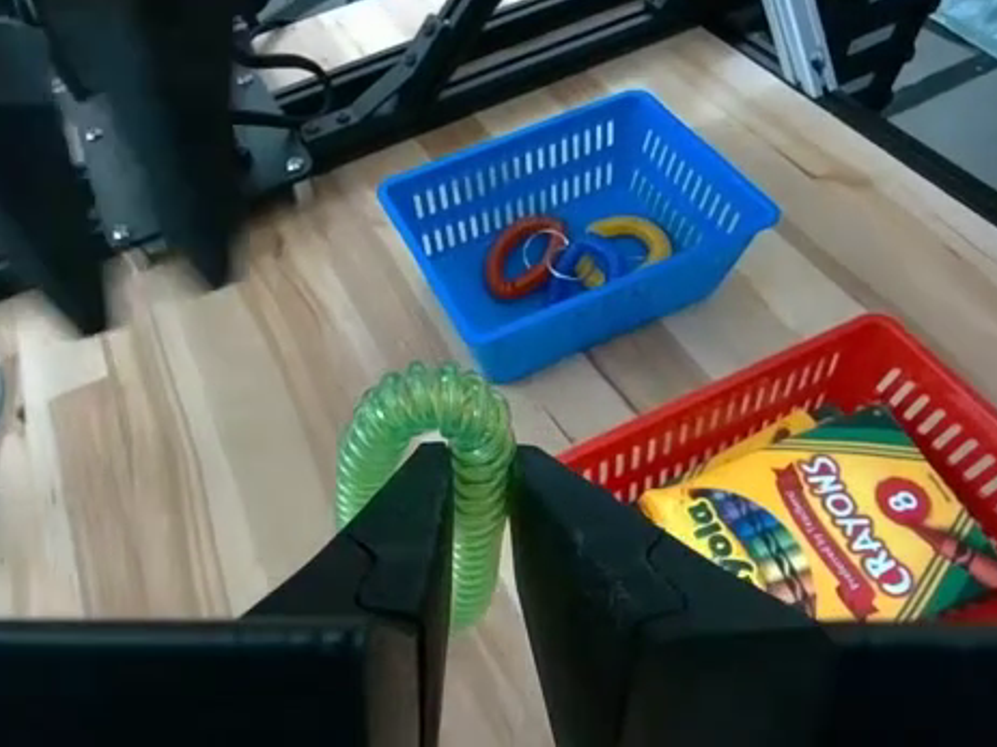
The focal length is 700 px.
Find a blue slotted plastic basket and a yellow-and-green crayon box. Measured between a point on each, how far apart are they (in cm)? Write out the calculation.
Blue slotted plastic basket: at (597, 132), depth: about 37.3 cm
Yellow-and-green crayon box: at (832, 519), depth: about 24.1 cm
Offset across the image: about 18.5 cm
Depth offset = 37.3 - 24.1 = 13.2 cm
Distance = sqrt(offset across the image^2 + depth offset^2) = sqrt(18.5^2 + 13.2^2) = 22.7 cm
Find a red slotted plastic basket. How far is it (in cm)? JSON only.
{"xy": [939, 382], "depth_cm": 25.2}
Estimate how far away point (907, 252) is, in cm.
35.6
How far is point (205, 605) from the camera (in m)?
0.292
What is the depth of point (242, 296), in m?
0.393
